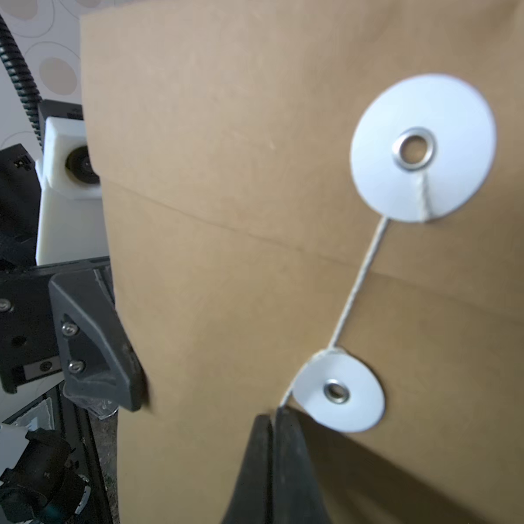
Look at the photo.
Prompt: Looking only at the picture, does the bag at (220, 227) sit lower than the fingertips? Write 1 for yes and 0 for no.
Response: 0

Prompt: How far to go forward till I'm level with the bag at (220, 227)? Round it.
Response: 1 cm

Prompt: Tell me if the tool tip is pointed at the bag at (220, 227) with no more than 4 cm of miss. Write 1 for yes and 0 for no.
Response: 0

